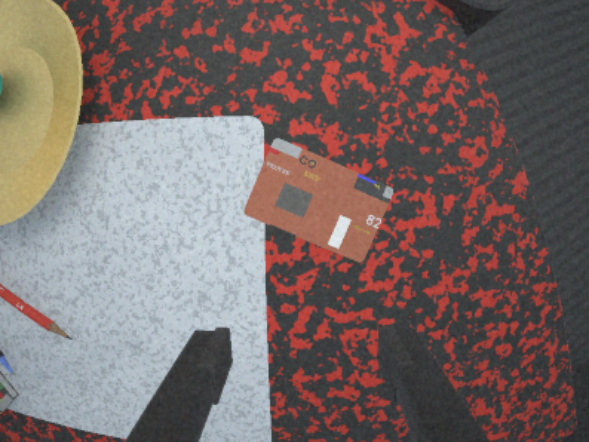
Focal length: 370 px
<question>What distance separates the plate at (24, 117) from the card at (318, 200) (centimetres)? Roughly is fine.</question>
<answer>23 centimetres.</answer>
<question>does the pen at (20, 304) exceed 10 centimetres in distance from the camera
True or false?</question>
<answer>True.</answer>
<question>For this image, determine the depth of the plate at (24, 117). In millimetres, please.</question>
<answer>225 millimetres.</answer>
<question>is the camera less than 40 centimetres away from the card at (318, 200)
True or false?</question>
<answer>True.</answer>
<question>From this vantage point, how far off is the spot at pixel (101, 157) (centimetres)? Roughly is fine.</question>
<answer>23 centimetres.</answer>
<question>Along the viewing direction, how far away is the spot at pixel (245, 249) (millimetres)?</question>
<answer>244 millimetres.</answer>
